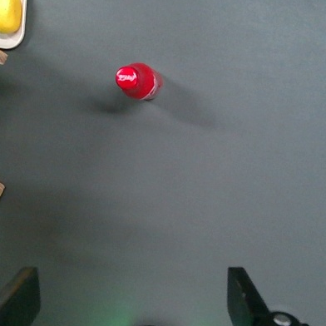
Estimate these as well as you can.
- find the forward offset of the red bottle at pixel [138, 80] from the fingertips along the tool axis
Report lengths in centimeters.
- About 25.3 cm, forward only.
